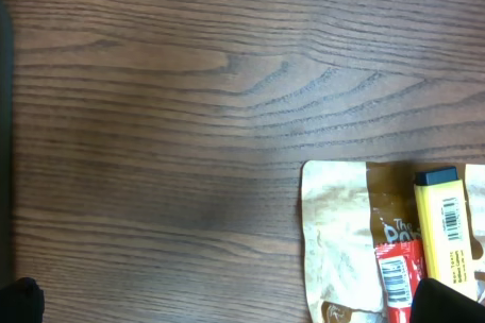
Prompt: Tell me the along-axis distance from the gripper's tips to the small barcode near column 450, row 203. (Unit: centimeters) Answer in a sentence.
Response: The gripper's remaining advance to be level with the small barcode near column 450, row 203 is 10.4cm.

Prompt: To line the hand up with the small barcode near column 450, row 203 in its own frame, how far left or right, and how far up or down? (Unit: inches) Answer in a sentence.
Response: In the end effector's frame, pointing the fingers straight at the small barcode near column 450, row 203 calls for a shift of 5.4in to the right and 1.2in down.

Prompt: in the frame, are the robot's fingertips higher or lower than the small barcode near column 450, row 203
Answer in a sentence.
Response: The robot's fingertips are lower in the frame.

